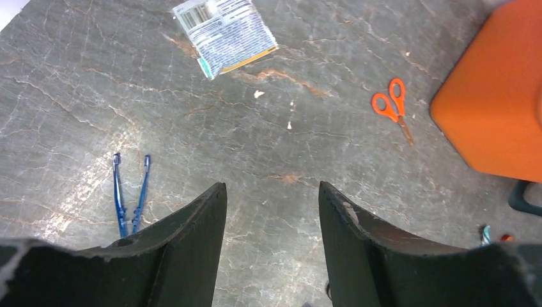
the spot at pixel (490, 232) depth (from camera) = 443 mm.
3D dist the spot at pixel (496, 190) to the spot at pixel (490, 232) = 69 mm.
range to the spot at pixel (15, 75) = 211 mm.
